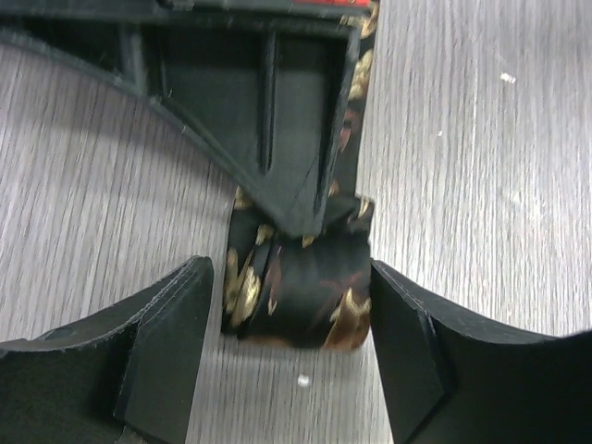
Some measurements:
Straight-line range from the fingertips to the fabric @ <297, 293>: 0.7 inches.
